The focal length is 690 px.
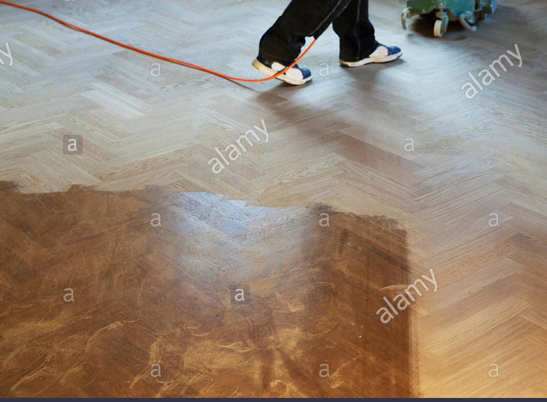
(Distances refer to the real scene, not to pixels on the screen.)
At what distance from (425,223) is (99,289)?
0.98 m

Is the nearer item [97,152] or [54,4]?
[97,152]

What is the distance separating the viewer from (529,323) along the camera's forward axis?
69.6 inches

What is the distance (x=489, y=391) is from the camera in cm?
160

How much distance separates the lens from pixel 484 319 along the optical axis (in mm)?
1788

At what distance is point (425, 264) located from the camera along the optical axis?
1.97m

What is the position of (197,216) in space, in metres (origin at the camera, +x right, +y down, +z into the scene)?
(-0.24, 0.05, 2.22)

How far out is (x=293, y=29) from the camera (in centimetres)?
287

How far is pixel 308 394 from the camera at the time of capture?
163cm

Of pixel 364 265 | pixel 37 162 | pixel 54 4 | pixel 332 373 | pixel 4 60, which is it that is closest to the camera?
pixel 332 373

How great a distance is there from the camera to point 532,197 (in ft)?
7.25

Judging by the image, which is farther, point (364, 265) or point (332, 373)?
point (364, 265)

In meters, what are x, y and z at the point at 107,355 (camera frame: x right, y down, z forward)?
(-0.41, 0.38, 1.76)

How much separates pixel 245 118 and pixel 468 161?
89cm

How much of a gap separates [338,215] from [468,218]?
0.41 meters

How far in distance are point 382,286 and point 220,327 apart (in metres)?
0.46

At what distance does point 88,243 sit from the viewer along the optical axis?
213 centimetres

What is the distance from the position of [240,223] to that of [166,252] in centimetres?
25

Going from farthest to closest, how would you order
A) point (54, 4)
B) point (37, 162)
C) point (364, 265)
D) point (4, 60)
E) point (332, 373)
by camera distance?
point (54, 4), point (4, 60), point (37, 162), point (364, 265), point (332, 373)

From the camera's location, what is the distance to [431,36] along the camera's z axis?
3346mm

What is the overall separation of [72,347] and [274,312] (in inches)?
20.3

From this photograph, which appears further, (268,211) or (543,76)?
(543,76)
